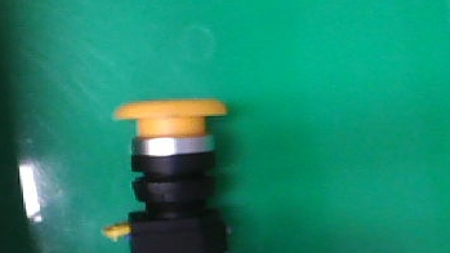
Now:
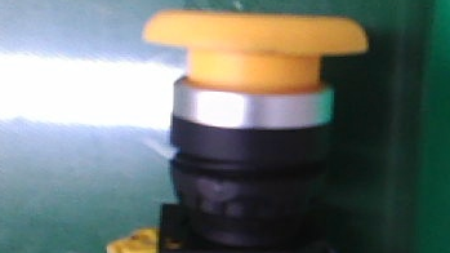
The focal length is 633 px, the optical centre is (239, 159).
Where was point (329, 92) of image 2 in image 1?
moved
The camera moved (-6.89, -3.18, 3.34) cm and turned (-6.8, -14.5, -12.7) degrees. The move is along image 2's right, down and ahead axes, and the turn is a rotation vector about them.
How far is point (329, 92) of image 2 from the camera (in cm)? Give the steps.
Match in image 1: it moved, so can't triangulate
Depth by eye ≈ 10.4 cm
